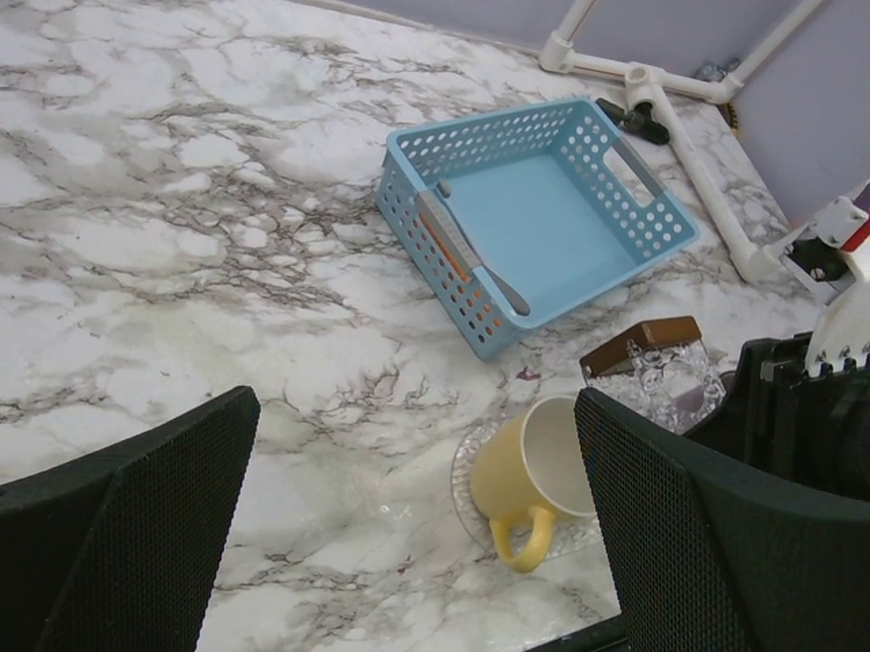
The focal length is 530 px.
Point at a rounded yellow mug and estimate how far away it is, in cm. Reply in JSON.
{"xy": [530, 481], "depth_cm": 32.6}
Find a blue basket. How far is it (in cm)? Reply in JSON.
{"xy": [536, 200], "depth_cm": 61.4}
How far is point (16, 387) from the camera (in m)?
0.336
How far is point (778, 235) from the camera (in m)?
0.804
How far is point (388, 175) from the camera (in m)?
0.471
